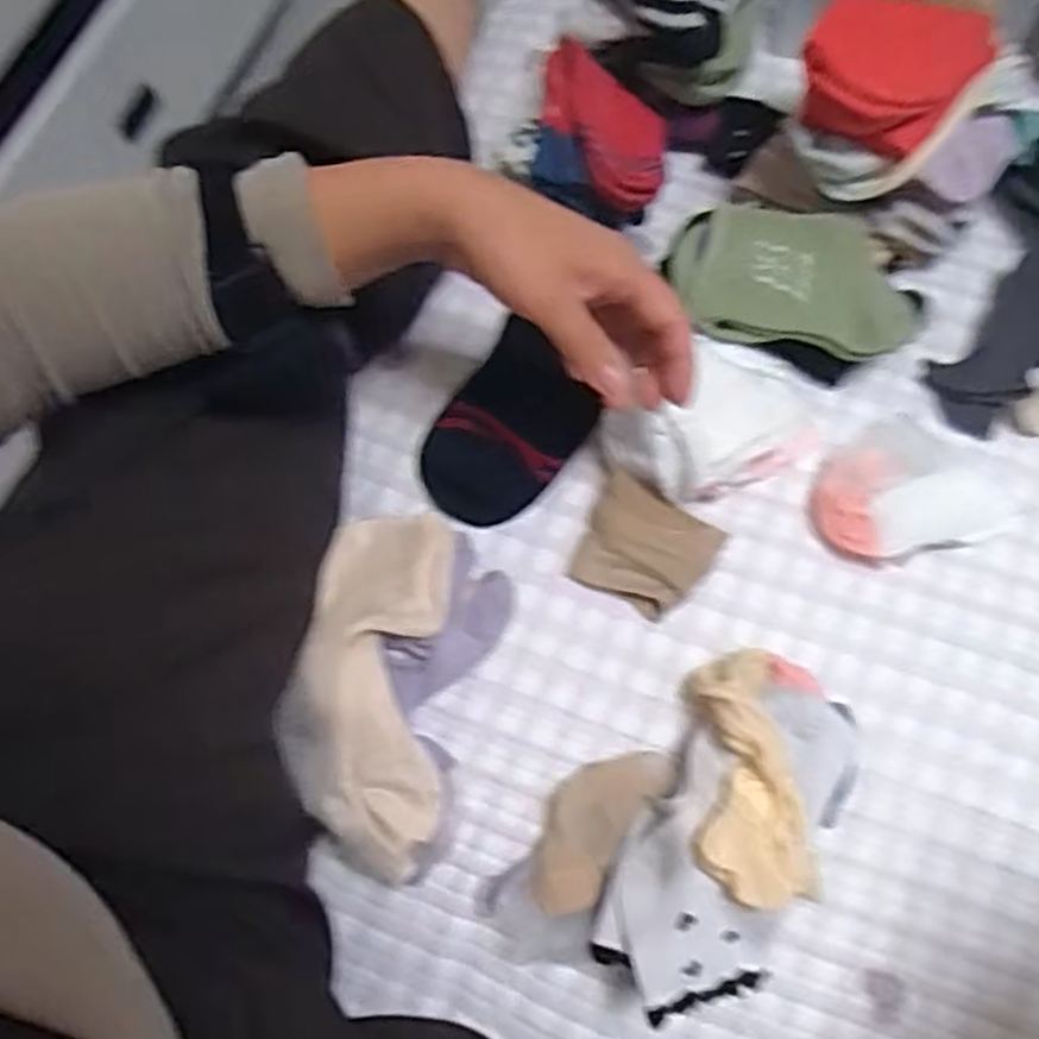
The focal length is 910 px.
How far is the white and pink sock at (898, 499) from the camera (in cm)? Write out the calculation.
Opposite edges: (808, 501), (1010, 501)
Actual size ~ 11.9 cm
Size in the image = 1010 - 808 = 202 px
Distance = focal length * actual size / size in the image = 910 * 11.9 / 202 = 53.6 cm
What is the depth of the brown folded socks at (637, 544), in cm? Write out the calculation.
Opposite edges: (589, 512), (705, 576)
Actual size ~ 7.8 cm
Size in the image = sqrt((705 - 589)**2 + (576 - 512)**2) = 132 px
Distance = focal length * actual size / size in the image = 910 * 7.8 / 132 = 53.8 cm
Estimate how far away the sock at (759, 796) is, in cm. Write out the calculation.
Opposite edges: (728, 653), (764, 909)
Actual size ~ 13.4 cm
Size in the image = sqrt((764 - 728)**2 + (909 - 653)**2) = 259 px
Distance = focal length * actual size / size in the image = 910 * 13.4 / 259 = 47.1 cm
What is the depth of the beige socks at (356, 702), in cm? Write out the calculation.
Opposite edges: (393, 516), (374, 877)
Actual size ~ 19.9 cm
Size in the image = sqrt((393 - 374)**2 + (877 - 516)**2) = 361 px
Distance = focal length * actual size / size in the image = 910 * 19.9 / 361 = 50.2 cm
